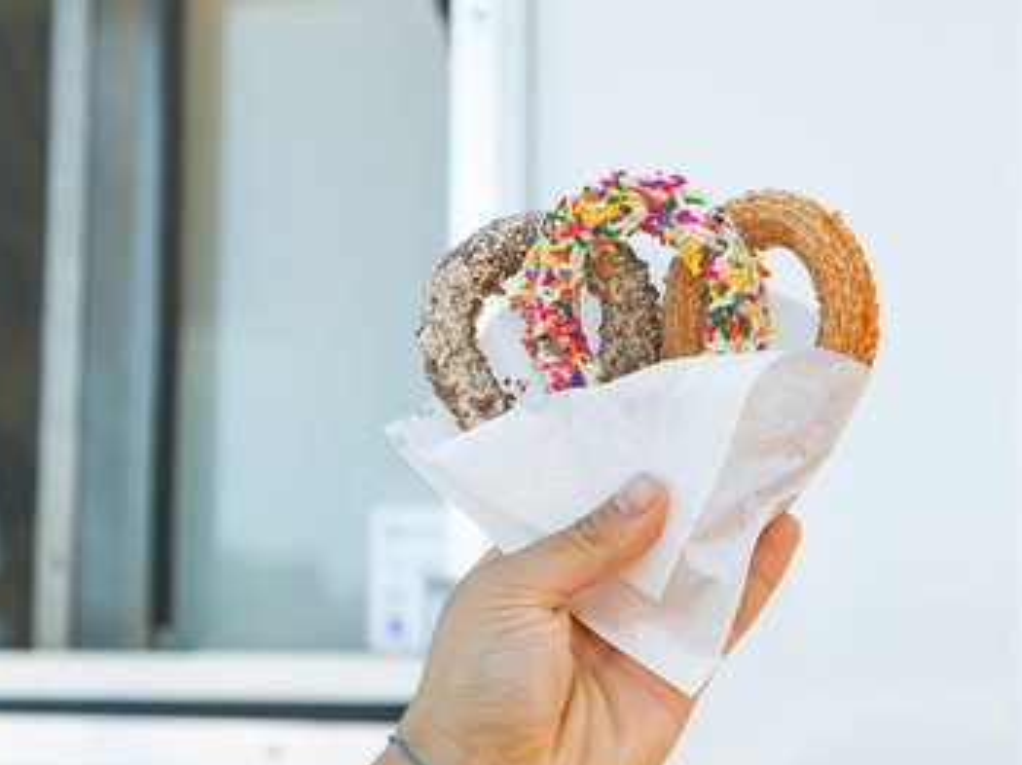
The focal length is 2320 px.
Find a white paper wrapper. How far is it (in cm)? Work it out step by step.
Position in the image: (673, 439)
Edge pixels: (433, 486), (824, 456)
Span in pixels = √((824 - 433)² + (486 - 456)²) = 392 px
Real span ≈ 14.5 cm
Distance from the camera = focal length · real span / span in pixels = 2320 · 14.5 / 392 = 85.8 cm
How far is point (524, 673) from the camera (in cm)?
86.3
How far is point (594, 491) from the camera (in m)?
0.861
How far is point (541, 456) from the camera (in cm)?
85.9
